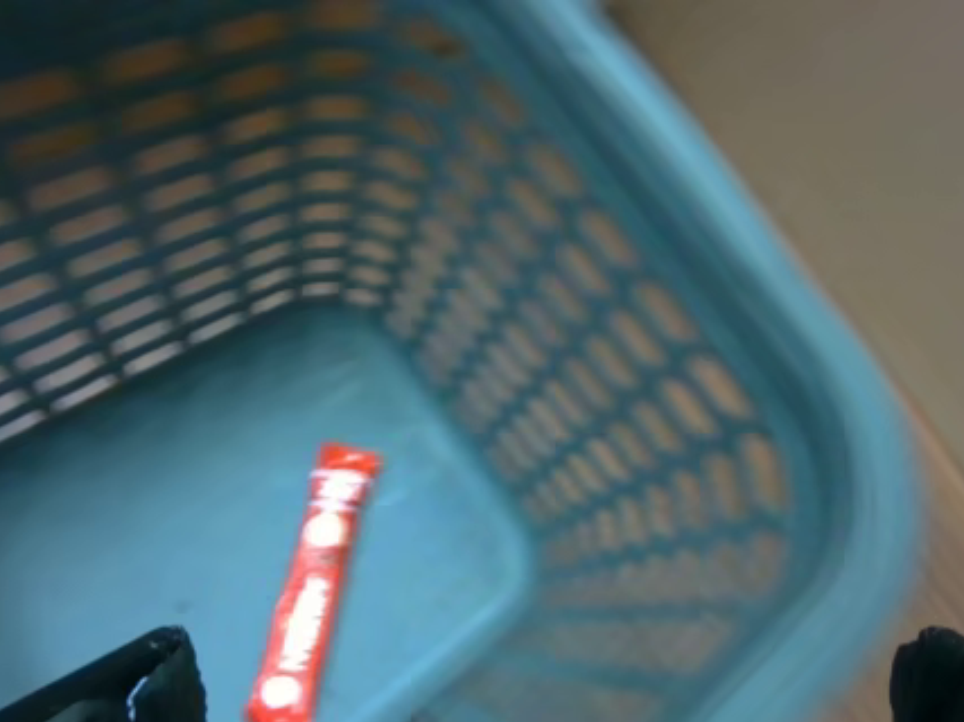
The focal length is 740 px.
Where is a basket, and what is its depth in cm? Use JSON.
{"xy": [247, 229], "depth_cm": 35.0}
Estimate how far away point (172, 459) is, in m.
0.39
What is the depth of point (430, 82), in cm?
28.0
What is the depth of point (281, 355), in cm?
43.0
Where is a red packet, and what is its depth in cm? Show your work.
Location: (281, 700)
Edges: (285, 587), (337, 600)
Span in the image = sqrt((337 - 285)^2 + (600 - 587)^2) = 54 px
Physical span ≈ 2.8 cm
Distance = focal length * physical span / span in the image = 740 * 2.8 / 54 = 38.4 cm
